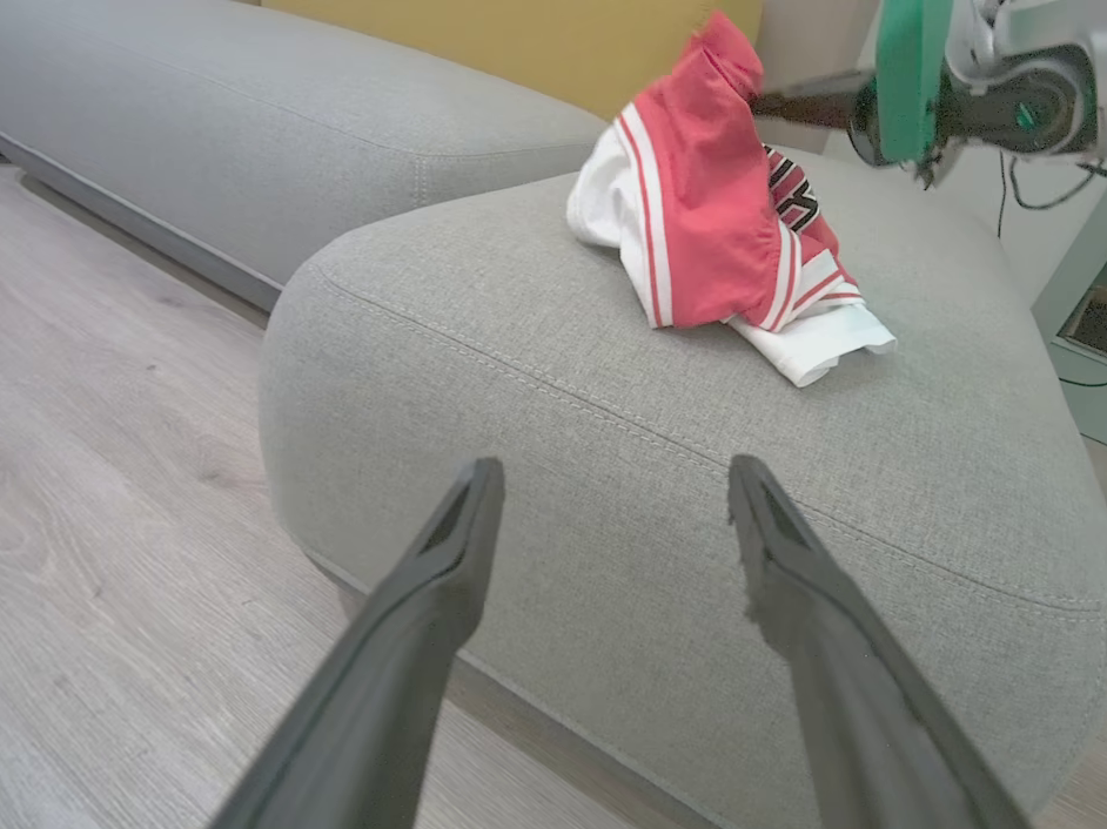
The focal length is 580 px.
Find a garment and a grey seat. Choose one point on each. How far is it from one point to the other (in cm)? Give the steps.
Garment: at (689, 197), depth ≈ 32.6 cm
Grey seat: at (460, 344), depth ≈ 32.5 cm
Difference in the image plane ≈ 15.4 cm
Depth difference = 32.6 − 32.5 = 0.1 cm
Total distance = √(difference in the image plane² + depth difference²) = √(15.4² + 0.1²) = 15.4 cm
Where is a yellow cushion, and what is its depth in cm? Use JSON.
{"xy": [584, 51], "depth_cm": 105.0}
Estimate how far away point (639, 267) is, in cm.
32.8
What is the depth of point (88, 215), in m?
1.033
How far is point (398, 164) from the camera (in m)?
0.634
